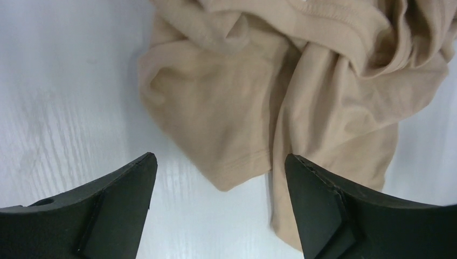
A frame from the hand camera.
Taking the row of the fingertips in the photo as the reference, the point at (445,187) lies below it.
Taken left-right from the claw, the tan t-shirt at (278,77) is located 5 cm to the right.
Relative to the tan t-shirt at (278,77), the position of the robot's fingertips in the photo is lower.
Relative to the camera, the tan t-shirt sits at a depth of 20 cm.
